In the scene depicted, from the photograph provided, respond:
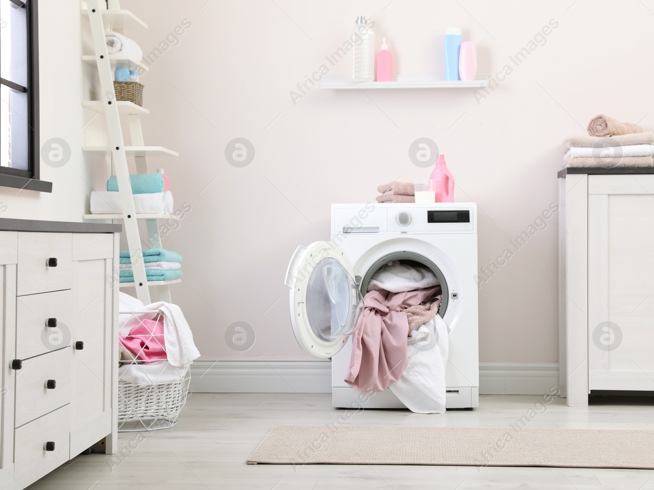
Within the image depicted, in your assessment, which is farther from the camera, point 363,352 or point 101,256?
point 363,352

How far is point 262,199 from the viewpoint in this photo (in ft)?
9.94

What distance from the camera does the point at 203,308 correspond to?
3.04 metres

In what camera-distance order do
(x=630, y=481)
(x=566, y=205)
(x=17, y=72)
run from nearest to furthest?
(x=630, y=481)
(x=17, y=72)
(x=566, y=205)

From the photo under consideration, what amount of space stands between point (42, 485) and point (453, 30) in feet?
8.34

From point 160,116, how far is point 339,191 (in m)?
1.00

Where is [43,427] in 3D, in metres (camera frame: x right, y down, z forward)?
(-0.75, 0.49, 1.59)

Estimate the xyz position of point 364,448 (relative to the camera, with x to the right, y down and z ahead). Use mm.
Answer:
(129, 698, 2036)

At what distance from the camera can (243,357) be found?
9.92ft

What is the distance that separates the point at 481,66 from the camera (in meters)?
2.96

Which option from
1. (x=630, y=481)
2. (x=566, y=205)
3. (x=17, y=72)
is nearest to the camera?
(x=630, y=481)

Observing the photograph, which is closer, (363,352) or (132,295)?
(363,352)

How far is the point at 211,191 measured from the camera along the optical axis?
304 centimetres

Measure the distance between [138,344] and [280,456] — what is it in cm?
68

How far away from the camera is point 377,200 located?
2809mm

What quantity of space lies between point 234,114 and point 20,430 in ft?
6.37

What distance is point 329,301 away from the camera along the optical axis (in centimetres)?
228

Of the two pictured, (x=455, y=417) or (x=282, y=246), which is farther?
(x=282, y=246)

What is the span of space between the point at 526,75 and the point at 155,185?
1863 mm

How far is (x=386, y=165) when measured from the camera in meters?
3.00

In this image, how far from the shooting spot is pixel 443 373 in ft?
8.23

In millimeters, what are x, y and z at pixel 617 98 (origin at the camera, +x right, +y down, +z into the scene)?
(1422, -717, 2907)

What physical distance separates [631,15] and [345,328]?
2.09 meters
